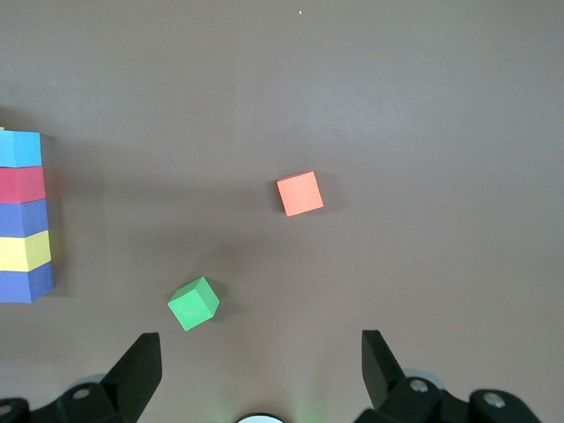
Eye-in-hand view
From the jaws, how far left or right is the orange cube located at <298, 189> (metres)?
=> Estimate: 0.038 m to the right.
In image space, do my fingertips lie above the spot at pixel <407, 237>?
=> No.
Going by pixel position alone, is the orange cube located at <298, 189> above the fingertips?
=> Yes.
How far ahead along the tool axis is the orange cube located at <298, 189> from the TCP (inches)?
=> Around 15.8 in forward.
